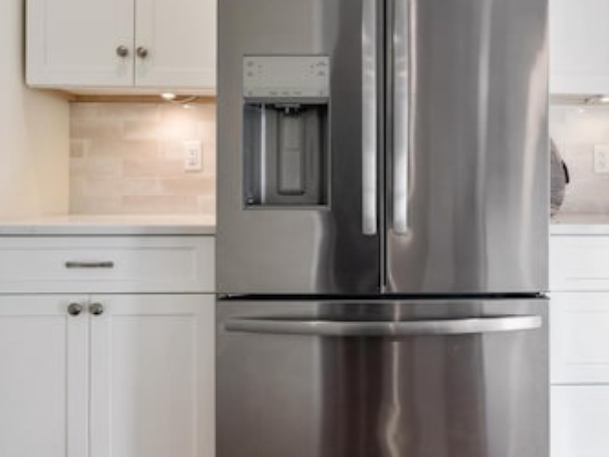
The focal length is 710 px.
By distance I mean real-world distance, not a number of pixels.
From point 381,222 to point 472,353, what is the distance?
0.43 metres

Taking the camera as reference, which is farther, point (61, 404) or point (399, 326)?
point (61, 404)

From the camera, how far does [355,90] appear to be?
187 cm

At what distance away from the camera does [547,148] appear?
1863mm

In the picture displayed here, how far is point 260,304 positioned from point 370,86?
640 millimetres

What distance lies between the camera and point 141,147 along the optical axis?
283 cm

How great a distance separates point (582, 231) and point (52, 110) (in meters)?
1.93

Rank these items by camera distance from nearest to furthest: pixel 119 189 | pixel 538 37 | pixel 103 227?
pixel 538 37, pixel 103 227, pixel 119 189

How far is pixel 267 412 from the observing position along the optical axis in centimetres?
191

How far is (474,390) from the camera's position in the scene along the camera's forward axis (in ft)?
6.12

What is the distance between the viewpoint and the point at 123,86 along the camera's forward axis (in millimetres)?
2534

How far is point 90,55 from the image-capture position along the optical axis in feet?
8.25

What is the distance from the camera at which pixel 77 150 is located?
286cm

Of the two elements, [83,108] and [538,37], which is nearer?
[538,37]

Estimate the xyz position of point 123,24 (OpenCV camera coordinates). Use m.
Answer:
(-0.60, -0.69, 2.51)

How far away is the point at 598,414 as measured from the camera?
2.16 m

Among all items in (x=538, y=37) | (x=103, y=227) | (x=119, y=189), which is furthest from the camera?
(x=119, y=189)

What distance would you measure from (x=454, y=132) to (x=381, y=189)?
25cm

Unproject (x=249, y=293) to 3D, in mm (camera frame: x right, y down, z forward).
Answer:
(-141, 172, 1912)

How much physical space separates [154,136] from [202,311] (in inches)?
36.4

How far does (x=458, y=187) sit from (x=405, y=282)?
29cm

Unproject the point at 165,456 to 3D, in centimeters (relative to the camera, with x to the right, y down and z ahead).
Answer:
(-41, 68, 220)
